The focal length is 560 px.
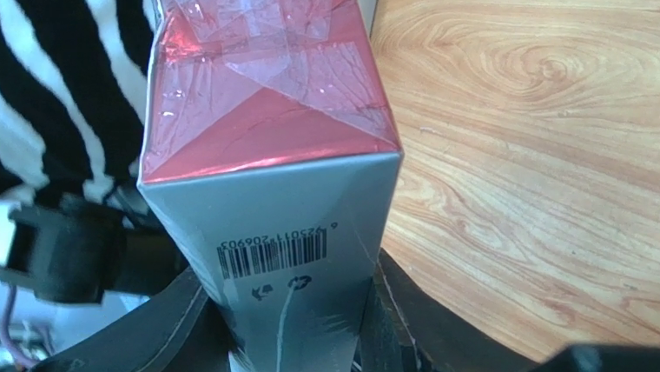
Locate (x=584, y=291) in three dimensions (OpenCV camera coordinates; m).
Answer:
(0.113, 0.047, 0.255)

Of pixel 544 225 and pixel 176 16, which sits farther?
pixel 544 225

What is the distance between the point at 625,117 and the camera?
26.1 centimetres

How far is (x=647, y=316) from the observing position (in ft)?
0.770

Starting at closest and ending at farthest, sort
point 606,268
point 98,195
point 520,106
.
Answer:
point 606,268 → point 520,106 → point 98,195

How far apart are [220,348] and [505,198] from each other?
0.695 ft

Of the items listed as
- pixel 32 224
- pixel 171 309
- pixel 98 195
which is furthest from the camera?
pixel 98 195

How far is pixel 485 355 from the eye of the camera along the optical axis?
0.080m

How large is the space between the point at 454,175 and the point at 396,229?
0.050 m

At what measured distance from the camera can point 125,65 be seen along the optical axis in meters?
0.561

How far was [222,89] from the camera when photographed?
0.093m

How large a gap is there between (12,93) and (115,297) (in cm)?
25.7

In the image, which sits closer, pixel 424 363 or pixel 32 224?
pixel 424 363

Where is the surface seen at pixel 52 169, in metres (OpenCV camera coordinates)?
(-0.303, -0.018, 0.591)

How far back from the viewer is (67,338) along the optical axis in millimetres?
733

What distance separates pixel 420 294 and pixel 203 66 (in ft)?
0.194

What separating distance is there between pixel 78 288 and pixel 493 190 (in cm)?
32.7

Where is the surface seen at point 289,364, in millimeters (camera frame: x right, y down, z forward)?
(-10, 45, 139)

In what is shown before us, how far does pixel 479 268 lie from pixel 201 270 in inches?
8.75

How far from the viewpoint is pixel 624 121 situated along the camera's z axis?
0.261 m

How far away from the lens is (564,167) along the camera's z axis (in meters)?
0.277

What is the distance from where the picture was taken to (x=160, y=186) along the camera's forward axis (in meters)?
0.082

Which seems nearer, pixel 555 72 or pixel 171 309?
pixel 171 309
